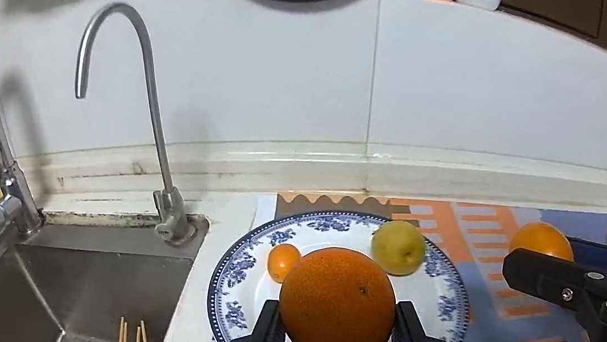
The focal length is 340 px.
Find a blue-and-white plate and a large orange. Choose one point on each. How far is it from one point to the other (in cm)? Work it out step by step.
Blue-and-white plate: pixel (241, 285), depth: about 28.6 cm
Large orange: pixel (336, 298), depth: about 9.7 cm
Offset in the image plane: about 9.0 cm
Depth offset = 28.6 - 9.7 = 18.9 cm
Distance = sqrt(offset in the image plane^2 + depth offset^2) = sqrt(9.0^2 + 18.9^2) = 20.9 cm
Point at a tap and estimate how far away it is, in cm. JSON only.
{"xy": [175, 230], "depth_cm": 35.7}
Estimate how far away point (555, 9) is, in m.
0.357
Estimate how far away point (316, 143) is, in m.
0.415
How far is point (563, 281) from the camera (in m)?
0.110
